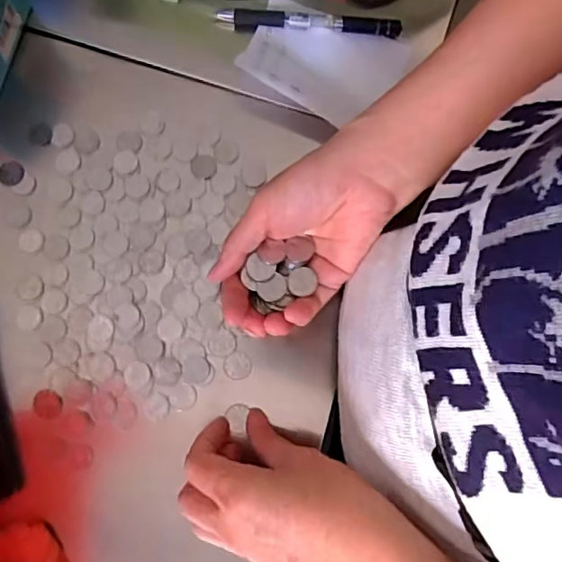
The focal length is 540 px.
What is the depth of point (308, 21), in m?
0.39
